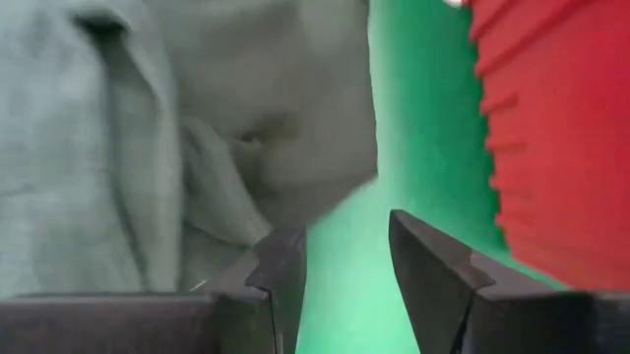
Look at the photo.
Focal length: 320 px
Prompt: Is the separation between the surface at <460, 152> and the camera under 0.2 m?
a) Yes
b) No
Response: b) No

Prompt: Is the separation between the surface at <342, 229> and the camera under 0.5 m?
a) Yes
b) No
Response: a) Yes

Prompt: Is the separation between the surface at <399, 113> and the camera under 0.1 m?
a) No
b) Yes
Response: a) No

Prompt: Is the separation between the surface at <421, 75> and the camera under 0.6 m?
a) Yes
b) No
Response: a) Yes

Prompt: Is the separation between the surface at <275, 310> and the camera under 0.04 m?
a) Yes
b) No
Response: b) No

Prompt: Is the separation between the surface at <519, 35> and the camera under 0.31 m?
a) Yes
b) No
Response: a) Yes

